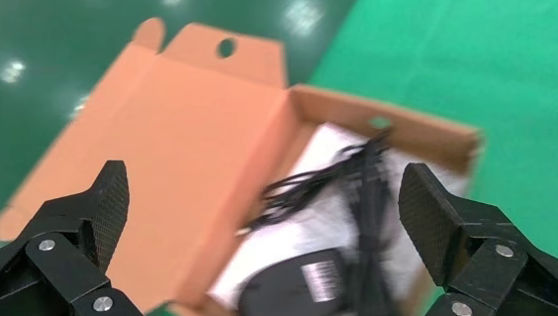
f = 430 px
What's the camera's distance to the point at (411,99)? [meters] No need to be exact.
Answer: The point at (411,99) sits about 0.41 m away.
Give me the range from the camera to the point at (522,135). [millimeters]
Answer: I'd estimate 365 mm.
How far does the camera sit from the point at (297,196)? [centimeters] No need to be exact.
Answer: 40 cm.
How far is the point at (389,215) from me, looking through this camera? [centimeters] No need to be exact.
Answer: Estimated at 37 cm.
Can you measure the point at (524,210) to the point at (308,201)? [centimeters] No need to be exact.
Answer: ~17 cm
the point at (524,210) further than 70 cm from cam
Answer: No.
